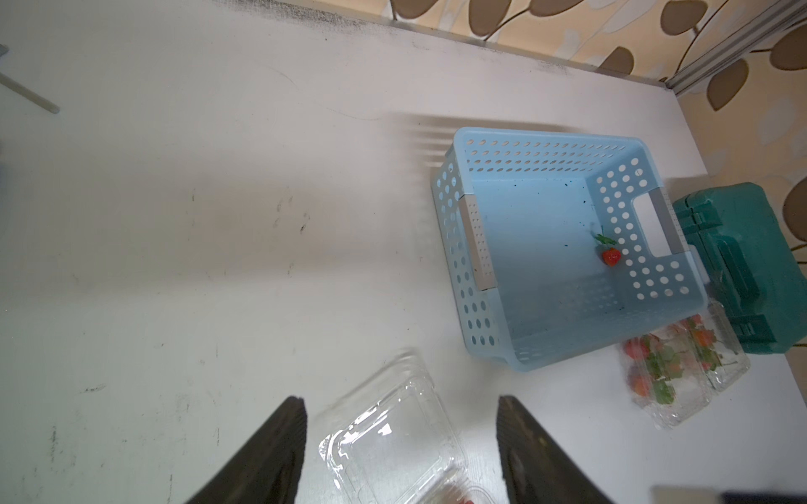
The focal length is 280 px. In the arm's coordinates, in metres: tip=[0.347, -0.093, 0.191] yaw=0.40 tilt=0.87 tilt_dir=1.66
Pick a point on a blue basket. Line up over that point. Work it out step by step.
Blue basket: at (528, 191)
Spot straight below the gripper: (334, 378)
Gap right in the image ≈ 0.242 m
Gap up in the image ≈ 0.216 m
Image right, in the arm's axes = (cos(yaw), sin(yaw)) = (cos(0.40), sin(0.40)) = (0.921, 0.389)
Image up, in the arm's axes = (-sin(yaw), cos(yaw)) = (-0.389, 0.921)
Move = gap right × image right + gap up × image up = 0.242 × (0.921, 0.389) + 0.216 × (-0.389, 0.921) = (0.139, 0.293) m
New position = tip + move = (0.347, -0.093) + (0.139, 0.293) = (0.486, 0.200) m
Distance to move = √(0.139² + 0.293²) = 0.324 m
Lined up already (within 0.02 m)? 0.324 ≥ 0.02, so no
